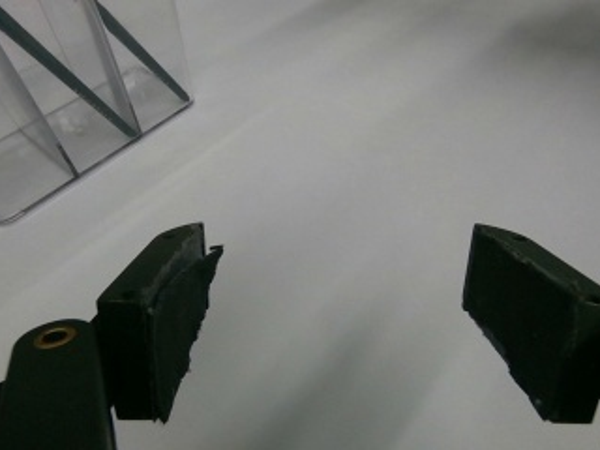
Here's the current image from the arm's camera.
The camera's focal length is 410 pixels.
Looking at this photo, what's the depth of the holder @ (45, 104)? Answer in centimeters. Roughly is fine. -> 18 cm
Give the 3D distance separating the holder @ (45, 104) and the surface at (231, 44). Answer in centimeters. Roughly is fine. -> 15 cm
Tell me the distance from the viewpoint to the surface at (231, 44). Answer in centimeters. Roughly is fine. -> 29 cm
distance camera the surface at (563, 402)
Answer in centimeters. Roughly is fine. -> 7 cm
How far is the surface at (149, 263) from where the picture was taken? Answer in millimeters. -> 80 mm
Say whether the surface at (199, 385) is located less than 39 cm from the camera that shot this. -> yes
